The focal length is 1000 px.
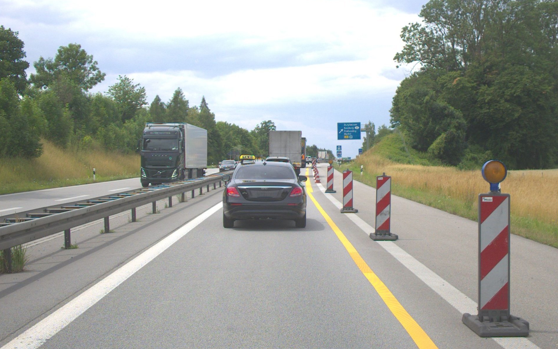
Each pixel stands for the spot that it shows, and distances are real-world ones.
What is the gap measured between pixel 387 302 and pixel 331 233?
946 cm

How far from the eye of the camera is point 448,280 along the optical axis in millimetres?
12687

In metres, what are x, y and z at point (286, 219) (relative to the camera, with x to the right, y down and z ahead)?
(0.14, 0.92, 20.63)

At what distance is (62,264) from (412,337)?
7999 mm

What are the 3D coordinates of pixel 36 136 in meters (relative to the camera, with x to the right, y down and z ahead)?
(-17.32, -2.69, 71.82)

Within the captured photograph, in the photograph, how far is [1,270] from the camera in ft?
49.4

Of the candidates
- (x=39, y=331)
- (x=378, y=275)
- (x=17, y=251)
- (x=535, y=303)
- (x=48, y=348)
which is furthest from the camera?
(x=17, y=251)

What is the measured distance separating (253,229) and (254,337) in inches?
521

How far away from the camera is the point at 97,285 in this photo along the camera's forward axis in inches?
472

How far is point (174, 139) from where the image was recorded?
64.3m

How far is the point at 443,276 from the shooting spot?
13.1m

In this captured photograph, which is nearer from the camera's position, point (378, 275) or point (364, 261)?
point (378, 275)

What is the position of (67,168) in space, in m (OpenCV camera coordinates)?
(-15.85, -0.41, 75.28)

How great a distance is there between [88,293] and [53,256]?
248 inches

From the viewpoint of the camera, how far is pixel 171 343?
8309mm

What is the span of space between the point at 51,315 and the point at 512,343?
442 cm

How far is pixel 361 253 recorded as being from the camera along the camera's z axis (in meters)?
16.2

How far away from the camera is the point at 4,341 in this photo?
8446mm

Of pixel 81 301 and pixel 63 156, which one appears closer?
pixel 81 301

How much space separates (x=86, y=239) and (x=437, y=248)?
7542 millimetres

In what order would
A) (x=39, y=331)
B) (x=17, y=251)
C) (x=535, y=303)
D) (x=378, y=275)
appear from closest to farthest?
1. (x=39, y=331)
2. (x=535, y=303)
3. (x=378, y=275)
4. (x=17, y=251)

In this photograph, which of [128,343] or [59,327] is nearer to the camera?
[128,343]

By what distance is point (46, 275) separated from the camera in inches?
541
